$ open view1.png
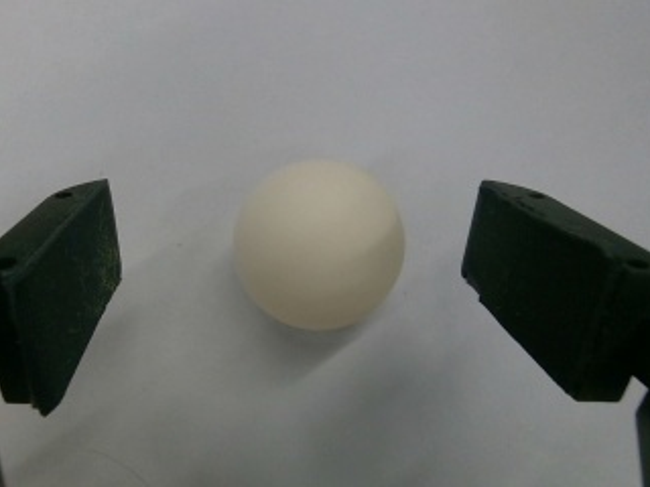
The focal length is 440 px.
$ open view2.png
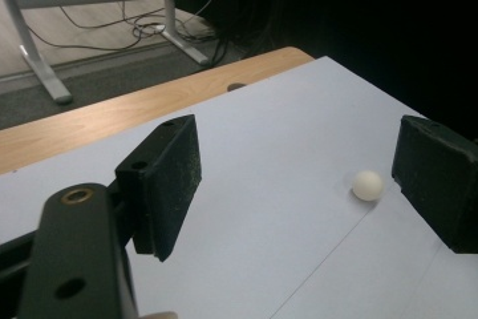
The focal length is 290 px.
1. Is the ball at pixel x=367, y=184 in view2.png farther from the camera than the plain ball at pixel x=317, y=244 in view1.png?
Yes
